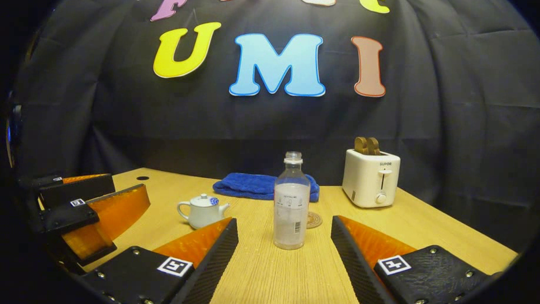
the teapot seen at [203, 211] depth from viewpoint (cm): 32.9
straight-line distance the toaster seen at [371, 178] to the point at [305, 3] (cm): 87.7
farther from camera (the toaster seen at [371, 178] vs the point at [305, 3]): point at [305, 3]
